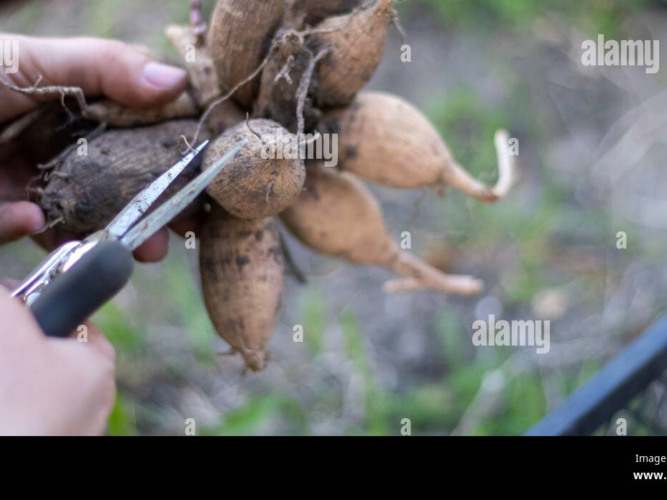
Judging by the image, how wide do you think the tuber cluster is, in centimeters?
About 17.1 centimeters

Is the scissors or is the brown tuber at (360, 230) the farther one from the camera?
The brown tuber

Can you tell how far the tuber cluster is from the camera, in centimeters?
About 47.6 centimeters

